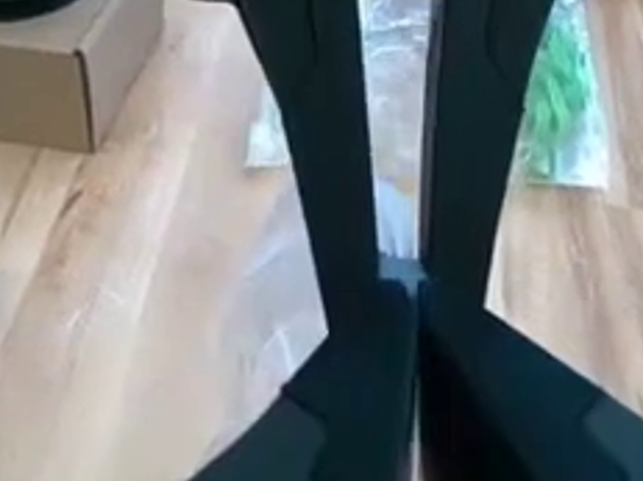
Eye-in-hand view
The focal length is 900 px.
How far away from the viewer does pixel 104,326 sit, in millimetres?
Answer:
322
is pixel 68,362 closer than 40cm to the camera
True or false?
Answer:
True.
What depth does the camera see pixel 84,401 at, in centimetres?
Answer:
30.0
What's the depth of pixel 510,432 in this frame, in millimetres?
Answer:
69
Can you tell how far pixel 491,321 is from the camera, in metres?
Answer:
0.092
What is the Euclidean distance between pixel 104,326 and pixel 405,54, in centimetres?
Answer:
21.3
